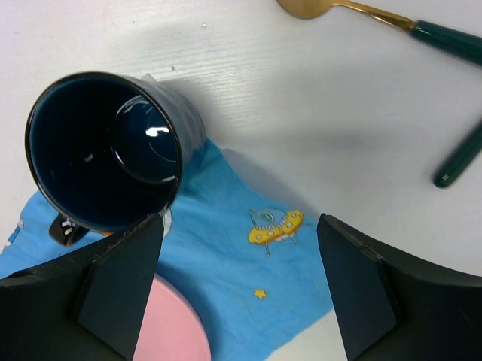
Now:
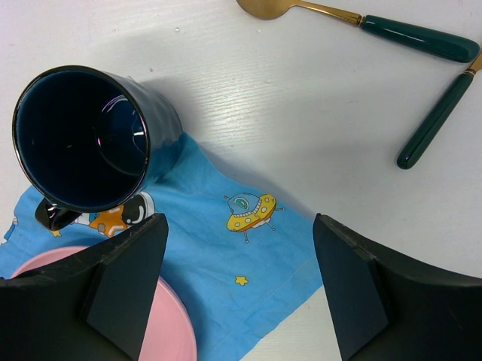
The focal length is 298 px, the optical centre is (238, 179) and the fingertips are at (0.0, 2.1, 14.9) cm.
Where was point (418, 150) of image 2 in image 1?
[457, 170]
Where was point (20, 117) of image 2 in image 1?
[34, 127]
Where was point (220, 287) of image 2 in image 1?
[237, 299]
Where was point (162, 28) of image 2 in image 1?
[187, 22]
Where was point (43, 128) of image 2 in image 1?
[57, 137]
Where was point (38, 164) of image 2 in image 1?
[52, 178]
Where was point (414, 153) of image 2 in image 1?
[453, 172]
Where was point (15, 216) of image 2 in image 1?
[21, 219]
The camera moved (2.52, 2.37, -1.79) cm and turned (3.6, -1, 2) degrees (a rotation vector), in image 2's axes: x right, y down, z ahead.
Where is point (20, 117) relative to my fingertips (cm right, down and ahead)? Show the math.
Match in image 1: (34, 127)
Lens distortion: small
With the camera's turn undone = (34, 127) rotated by (-3.6, 1, -2) degrees = (42, 153)
Parallax in y = 153 - 117 = 36 px
Pixels from centre = 153 - 179 = -26 px
Depth = (focal length * move down - pixels from centre * move ahead) / parallax = (298 * 2.37 - (-26) * (-1.79)) / 36 = (706.26 - 46.54) / 36 = 659.72 / 36 = 18.3 cm
Right of the camera ~ -13.6 cm
Down from the camera ~ -3.8 cm
From the fingertips = (right, down, depth) - fingertips = (-13.6, -3.8, 18.3) - (0.0, 2.1, 14.9) = (-13.6, -5.9, 3.4) cm
If I closed now, would that point be between the fingertips? no
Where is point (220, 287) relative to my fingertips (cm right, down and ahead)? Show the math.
Match in image 1: (237, 299)
Lens distortion: small
With the camera's turn undone = (237, 299) rotated by (-3.6, 1, -2) degrees = (247, 321)
Parallax in y = 321 - 287 = 34 px
Pixels from centre = 321 - 179 = 142 px
Depth = (focal length * move down - pixels from centre * move ahead) / parallax = (298 * 2.37 - 142 * (-1.79)) / 34 = (706.26 - (-254.18)) / 34 = 960.44 / 34 = 28.2 cm
Right of the camera = (x - centre x) * depth / focal length = (220 - 238) * 28.2 / 298 = -1.7 cm
Down from the camera = (y - centre y) * depth / focal length = (287 - 179) * 28.2 / 298 = 10.2 cm
From the fingertips = (right, down, depth) - fingertips = (-1.7, 10.2, 28.2) - (0.0, 2.1, 14.9) = (-1.7, 8.1, 13.3) cm
If I closed now, would that point be between the fingertips? no
